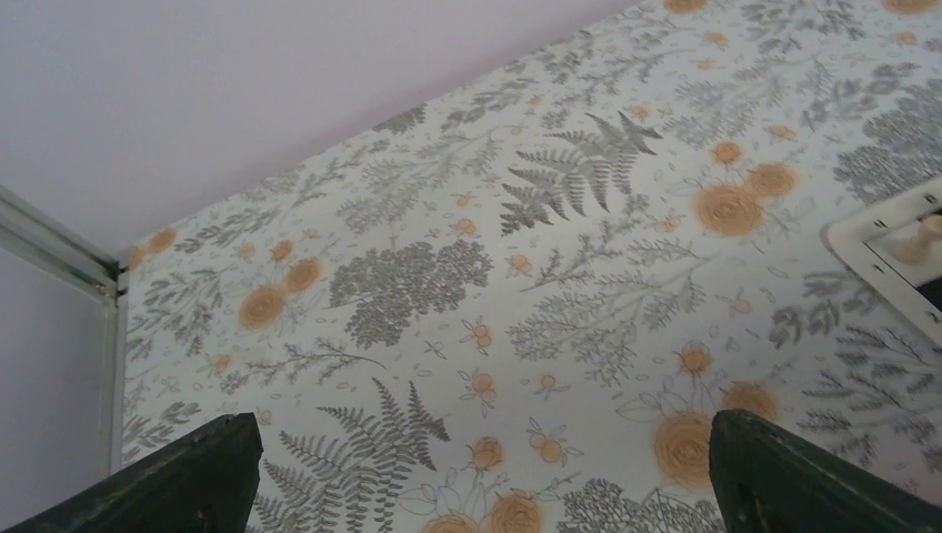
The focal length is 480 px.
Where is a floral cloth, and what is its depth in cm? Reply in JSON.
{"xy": [485, 302], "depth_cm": 34.6}
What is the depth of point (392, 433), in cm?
30.8
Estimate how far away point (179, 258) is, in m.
0.44
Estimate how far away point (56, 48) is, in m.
0.35
